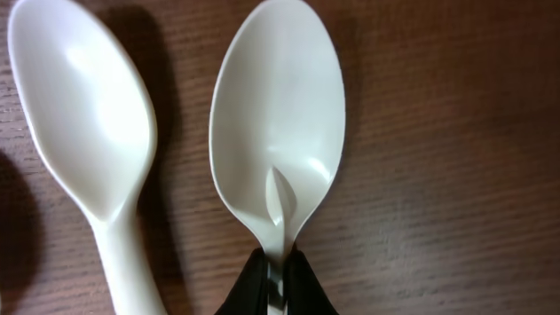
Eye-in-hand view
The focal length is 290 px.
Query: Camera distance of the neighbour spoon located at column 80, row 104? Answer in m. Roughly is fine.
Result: 0.08 m
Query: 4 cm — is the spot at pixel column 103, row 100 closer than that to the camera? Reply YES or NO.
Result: NO
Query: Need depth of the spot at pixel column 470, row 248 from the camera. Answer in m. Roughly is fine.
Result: 0.10 m
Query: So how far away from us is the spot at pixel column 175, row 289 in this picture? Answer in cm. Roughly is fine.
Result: 10 cm
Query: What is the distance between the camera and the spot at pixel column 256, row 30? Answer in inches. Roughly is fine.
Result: 3 in
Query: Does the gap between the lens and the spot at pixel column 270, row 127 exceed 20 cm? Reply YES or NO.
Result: NO
